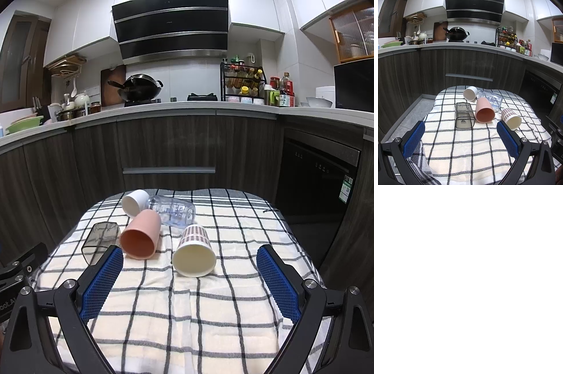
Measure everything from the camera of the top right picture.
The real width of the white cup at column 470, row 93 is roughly 8 cm.
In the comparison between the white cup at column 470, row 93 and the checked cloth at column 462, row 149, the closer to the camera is the checked cloth.
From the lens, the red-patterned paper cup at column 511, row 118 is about 26 cm away.
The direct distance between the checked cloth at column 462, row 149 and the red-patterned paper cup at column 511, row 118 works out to 20 cm.
